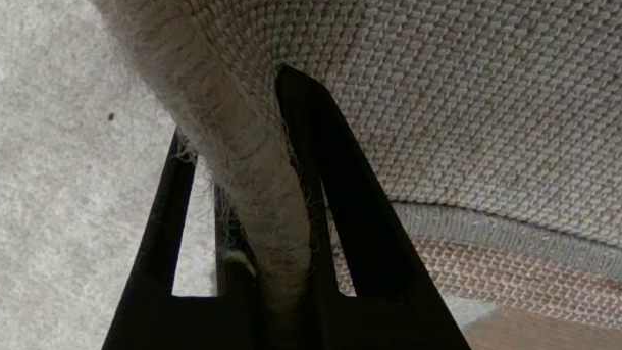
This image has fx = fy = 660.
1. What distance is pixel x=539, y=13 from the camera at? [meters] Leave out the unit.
0.237
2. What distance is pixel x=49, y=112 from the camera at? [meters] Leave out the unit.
0.254
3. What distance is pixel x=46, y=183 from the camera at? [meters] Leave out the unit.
0.280
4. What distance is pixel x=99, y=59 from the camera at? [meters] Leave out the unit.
0.242
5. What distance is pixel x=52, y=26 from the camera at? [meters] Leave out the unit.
0.228
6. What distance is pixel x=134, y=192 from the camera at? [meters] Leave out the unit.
0.291
